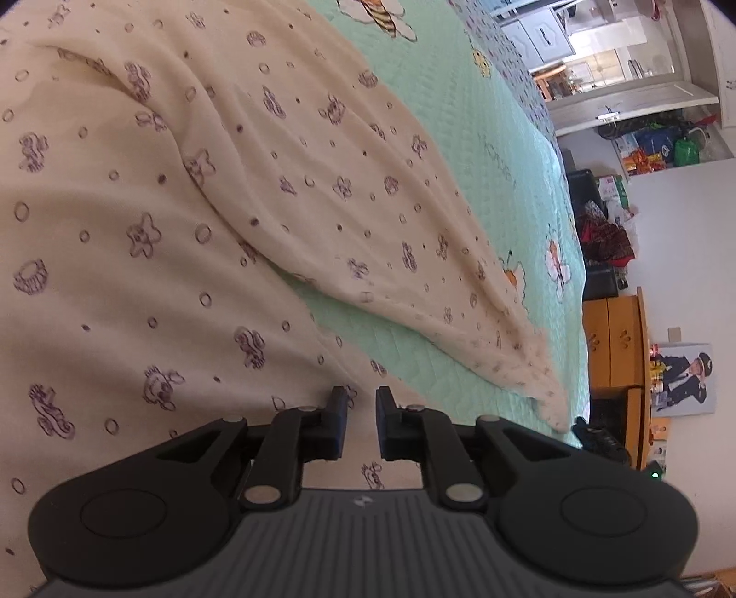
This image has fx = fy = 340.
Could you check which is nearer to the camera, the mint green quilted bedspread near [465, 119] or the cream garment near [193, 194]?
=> cream garment
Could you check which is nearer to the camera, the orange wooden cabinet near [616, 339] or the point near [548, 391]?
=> point
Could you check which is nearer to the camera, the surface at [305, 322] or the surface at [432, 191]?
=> surface at [305, 322]
